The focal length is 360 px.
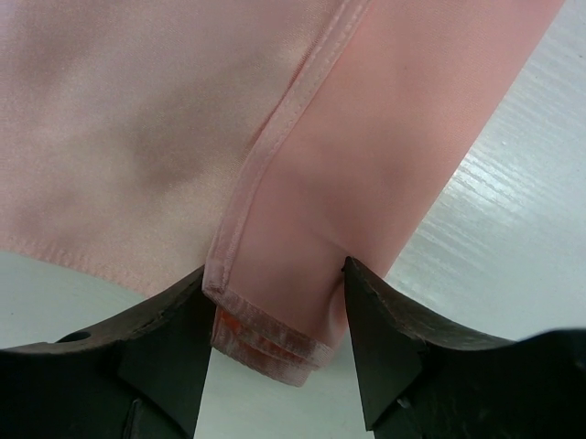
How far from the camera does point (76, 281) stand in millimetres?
158

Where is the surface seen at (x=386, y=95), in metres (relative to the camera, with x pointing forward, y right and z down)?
(0.134, 0.034, -0.047)

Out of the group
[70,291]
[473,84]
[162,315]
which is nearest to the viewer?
[162,315]

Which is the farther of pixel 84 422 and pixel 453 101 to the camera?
pixel 453 101

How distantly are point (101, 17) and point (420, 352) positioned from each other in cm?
15.3

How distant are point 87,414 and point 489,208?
5.77 inches

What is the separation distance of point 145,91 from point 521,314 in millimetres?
180

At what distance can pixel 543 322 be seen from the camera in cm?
15.6

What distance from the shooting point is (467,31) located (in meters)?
0.128

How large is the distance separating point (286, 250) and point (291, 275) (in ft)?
0.034

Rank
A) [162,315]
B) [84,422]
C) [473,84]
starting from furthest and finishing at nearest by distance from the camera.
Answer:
[473,84] → [162,315] → [84,422]

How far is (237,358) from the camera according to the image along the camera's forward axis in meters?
0.144

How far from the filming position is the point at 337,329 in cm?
15.0

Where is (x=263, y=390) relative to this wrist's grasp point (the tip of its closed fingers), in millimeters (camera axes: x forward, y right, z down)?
(19, -9, 59)

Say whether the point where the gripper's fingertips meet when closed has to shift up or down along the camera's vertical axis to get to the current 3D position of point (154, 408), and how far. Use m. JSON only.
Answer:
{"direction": "down", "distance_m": 0.024}

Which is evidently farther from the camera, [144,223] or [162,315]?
[144,223]

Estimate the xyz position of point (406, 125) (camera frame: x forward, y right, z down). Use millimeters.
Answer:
(135, 42, -36)

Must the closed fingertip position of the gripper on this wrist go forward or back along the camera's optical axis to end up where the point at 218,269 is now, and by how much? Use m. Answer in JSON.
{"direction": "back", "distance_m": 0.021}

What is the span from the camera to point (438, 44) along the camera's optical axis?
0.424ft

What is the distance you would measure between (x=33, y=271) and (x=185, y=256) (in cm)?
7.0

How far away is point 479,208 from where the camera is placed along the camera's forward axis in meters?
0.145

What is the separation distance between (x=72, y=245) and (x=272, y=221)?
0.090 meters

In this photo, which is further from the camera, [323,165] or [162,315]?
[323,165]

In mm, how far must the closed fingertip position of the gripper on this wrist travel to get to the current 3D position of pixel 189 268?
39

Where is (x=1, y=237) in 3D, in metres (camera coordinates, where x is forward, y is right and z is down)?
(0.154, -0.126, 0.007)

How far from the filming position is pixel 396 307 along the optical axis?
9.4 centimetres

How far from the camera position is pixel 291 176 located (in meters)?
0.138
